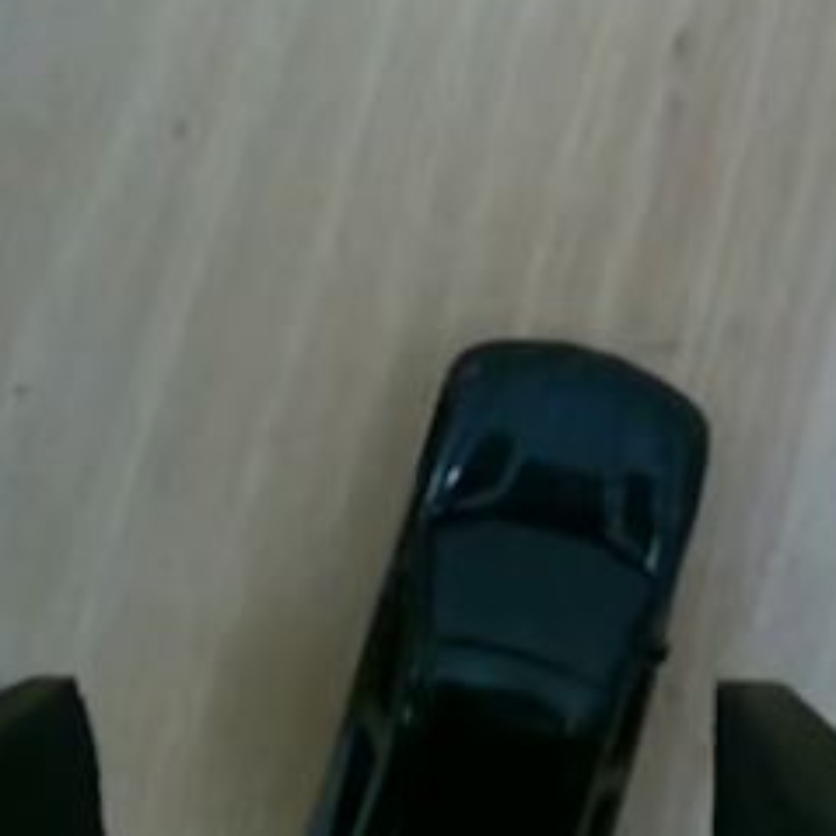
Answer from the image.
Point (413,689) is 0.8 inches above the table.
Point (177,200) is 0.0 inches above the table.
